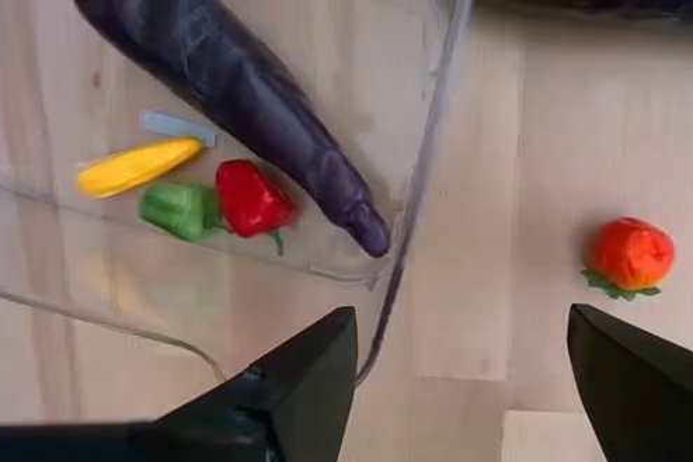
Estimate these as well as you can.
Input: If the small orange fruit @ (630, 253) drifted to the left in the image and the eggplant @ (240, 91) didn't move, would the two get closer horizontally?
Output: yes
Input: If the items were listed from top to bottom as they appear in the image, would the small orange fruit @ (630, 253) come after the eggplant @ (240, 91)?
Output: yes
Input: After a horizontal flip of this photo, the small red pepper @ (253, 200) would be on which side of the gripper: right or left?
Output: right
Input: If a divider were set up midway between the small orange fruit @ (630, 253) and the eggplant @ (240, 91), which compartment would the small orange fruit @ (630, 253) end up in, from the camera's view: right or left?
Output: right
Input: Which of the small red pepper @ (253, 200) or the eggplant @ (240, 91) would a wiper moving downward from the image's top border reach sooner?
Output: the eggplant
